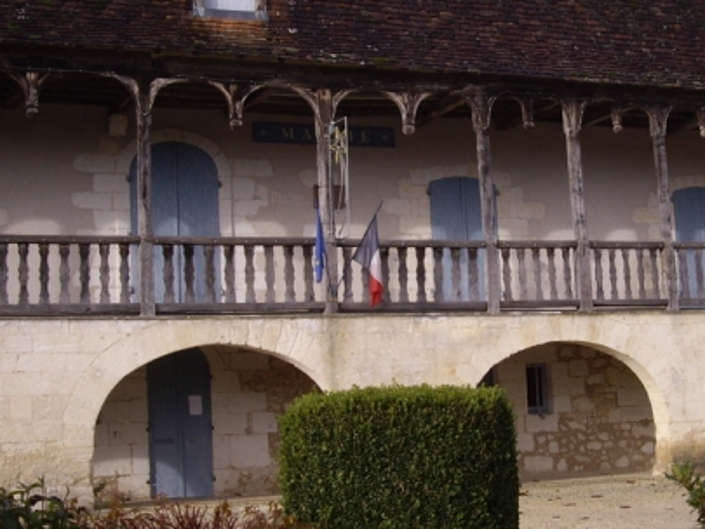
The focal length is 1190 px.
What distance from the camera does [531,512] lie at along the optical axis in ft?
40.3

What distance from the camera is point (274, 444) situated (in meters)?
14.2

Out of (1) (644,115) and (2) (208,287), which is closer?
(2) (208,287)

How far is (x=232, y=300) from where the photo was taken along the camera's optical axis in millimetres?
12759

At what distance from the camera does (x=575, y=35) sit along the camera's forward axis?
14.8 m

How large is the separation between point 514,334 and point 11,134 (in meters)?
6.15

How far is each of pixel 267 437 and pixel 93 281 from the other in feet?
9.14

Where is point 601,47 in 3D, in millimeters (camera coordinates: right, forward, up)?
(3117, 14748, 2715)

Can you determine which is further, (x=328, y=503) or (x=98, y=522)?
(x=328, y=503)

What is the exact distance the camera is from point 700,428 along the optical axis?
14293 mm

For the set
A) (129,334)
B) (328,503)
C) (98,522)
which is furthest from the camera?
(129,334)

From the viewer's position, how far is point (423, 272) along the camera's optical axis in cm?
1379

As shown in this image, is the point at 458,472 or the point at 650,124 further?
the point at 650,124

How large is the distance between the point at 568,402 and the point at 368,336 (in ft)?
13.0

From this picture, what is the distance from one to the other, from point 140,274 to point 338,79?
3073 millimetres

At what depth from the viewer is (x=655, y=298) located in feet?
47.1

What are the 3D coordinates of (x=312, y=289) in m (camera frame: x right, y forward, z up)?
(-0.44, 13.15, -0.28)

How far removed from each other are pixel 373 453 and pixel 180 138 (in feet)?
28.6

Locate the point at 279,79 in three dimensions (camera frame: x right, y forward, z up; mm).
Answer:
(-799, 13056, 2032)

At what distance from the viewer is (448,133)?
50.2 feet

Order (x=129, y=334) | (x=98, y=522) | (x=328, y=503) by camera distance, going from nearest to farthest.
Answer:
(x=98, y=522) < (x=328, y=503) < (x=129, y=334)

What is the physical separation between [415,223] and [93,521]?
1087 centimetres

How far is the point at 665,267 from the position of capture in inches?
570
